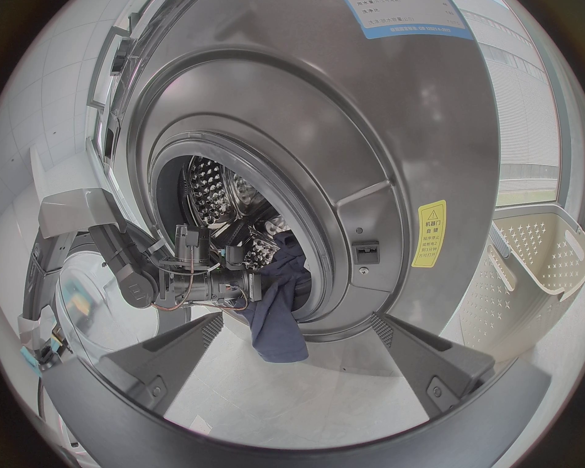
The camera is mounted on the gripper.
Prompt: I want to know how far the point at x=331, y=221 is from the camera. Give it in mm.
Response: I'd estimate 123 millimetres.

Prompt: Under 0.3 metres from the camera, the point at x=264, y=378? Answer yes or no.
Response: no

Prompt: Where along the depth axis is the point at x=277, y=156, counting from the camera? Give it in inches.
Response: Roughly 4.3 inches from the viewpoint.

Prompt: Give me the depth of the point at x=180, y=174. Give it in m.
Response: The camera is 0.223 metres from the point at x=180, y=174.

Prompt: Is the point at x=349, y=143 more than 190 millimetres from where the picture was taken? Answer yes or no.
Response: no

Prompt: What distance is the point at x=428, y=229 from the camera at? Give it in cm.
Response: That's 8.6 centimetres.

